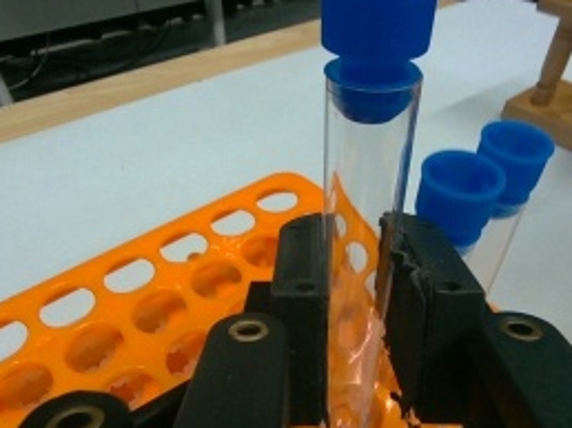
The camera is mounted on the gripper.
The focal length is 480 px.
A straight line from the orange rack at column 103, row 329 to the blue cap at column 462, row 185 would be 12.3cm long.
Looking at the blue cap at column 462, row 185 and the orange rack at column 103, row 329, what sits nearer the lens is the blue cap.
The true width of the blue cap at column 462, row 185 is 1.3cm.
